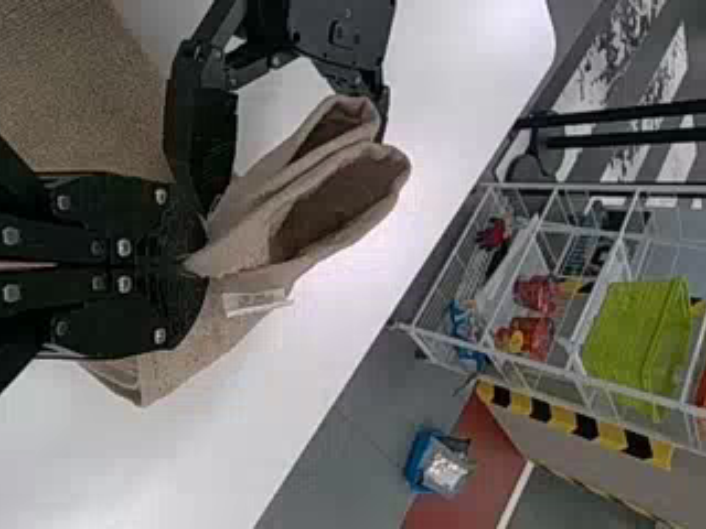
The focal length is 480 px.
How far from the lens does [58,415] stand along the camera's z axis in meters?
0.329

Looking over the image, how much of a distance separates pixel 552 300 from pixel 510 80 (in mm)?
1051

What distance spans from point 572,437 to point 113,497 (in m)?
2.029

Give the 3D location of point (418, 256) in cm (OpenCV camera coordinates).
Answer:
(7.6, -0.9, 55.3)

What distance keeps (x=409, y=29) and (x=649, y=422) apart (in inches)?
52.69

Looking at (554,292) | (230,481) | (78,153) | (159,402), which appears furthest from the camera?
(554,292)

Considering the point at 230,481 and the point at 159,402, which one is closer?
the point at 159,402

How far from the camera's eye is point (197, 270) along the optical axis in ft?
0.630

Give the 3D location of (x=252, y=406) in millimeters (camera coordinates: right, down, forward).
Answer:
(-89, 126, 429)

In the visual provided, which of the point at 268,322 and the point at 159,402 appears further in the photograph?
the point at 268,322

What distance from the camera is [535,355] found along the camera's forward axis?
4.969 ft

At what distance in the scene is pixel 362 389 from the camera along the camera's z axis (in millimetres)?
1749

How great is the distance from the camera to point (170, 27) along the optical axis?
1.141 ft

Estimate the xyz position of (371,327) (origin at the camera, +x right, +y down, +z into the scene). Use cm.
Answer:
(2.1, 6.8, 51.6)

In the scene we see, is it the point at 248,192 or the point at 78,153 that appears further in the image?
the point at 78,153

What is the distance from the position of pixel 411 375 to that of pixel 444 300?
328 mm

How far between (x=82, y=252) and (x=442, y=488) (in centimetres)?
203.2

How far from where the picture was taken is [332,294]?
47.6 centimetres

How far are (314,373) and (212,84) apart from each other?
1.003 ft

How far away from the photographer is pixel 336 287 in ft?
1.567

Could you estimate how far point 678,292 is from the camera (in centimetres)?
127.8

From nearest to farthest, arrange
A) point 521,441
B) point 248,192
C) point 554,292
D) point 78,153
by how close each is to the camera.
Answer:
point 248,192
point 78,153
point 554,292
point 521,441

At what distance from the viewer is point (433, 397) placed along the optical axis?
202.4 centimetres
